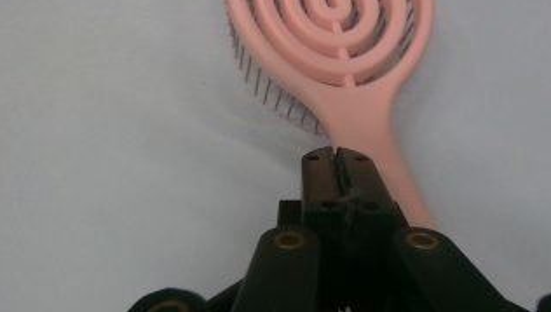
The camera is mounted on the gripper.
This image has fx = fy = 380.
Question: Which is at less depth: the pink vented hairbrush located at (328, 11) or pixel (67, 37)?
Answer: The pink vented hairbrush located at (328, 11).

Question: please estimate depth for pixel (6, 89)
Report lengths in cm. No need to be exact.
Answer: About 16 centimeters.

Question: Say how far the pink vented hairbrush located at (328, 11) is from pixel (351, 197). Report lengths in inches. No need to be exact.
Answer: About 3 inches.

